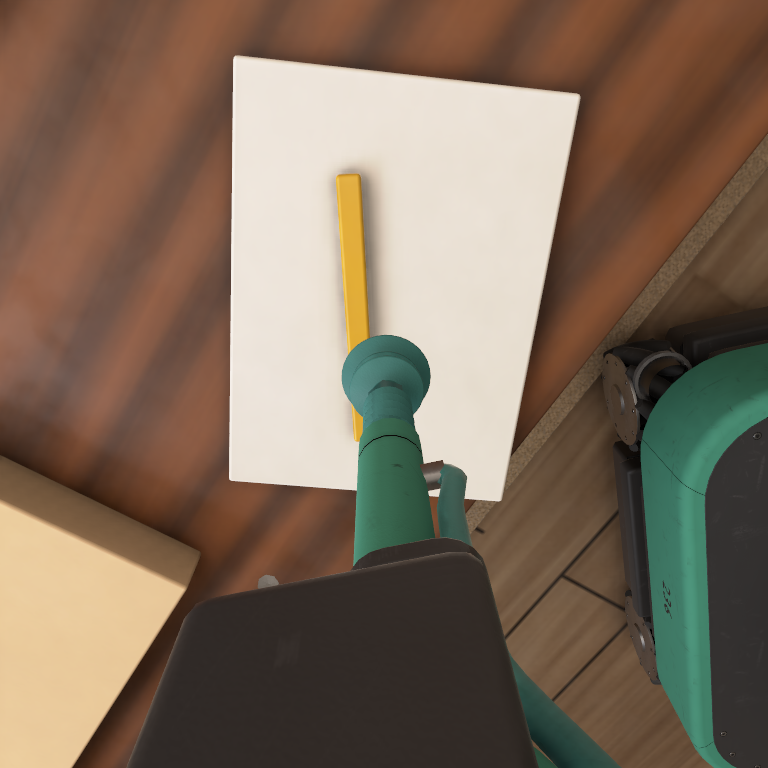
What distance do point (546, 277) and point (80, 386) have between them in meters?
0.263

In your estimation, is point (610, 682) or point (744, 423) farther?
point (610, 682)

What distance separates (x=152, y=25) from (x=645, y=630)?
929mm

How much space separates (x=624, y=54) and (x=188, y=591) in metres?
0.390

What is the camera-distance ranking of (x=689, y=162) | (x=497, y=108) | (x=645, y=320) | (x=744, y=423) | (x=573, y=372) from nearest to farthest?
(x=497, y=108)
(x=689, y=162)
(x=573, y=372)
(x=744, y=423)
(x=645, y=320)

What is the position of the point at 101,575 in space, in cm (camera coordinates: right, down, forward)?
(-16.0, 10.8, 35.5)

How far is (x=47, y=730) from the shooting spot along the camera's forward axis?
398 mm

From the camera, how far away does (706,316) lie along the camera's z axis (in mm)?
820

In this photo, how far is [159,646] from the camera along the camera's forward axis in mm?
419

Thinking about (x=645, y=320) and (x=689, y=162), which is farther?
(x=645, y=320)

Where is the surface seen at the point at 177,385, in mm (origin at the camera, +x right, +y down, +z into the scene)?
(-116, 1, 350)

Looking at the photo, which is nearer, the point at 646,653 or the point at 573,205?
the point at 573,205

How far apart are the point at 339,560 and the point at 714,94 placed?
1.072 ft

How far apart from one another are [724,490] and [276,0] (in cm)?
57.8

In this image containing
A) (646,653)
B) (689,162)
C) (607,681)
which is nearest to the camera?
(689,162)

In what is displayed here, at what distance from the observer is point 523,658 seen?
3.383ft

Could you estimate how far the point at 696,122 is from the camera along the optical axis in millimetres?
305

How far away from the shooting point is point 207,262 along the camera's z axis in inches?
12.81

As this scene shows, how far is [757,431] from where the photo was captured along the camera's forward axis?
0.591 m

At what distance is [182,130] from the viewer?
30.2cm

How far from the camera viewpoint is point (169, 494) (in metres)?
0.376

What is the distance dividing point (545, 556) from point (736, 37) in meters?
0.794

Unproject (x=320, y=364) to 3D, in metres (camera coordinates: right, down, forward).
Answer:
(-0.034, -0.010, 0.335)
